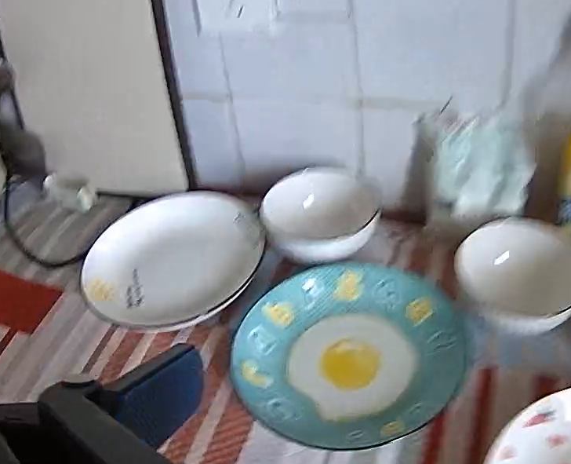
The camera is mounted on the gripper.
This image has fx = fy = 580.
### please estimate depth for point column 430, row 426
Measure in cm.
42.7cm.

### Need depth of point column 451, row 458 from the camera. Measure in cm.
40.1cm.

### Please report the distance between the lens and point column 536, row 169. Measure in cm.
53.5cm.

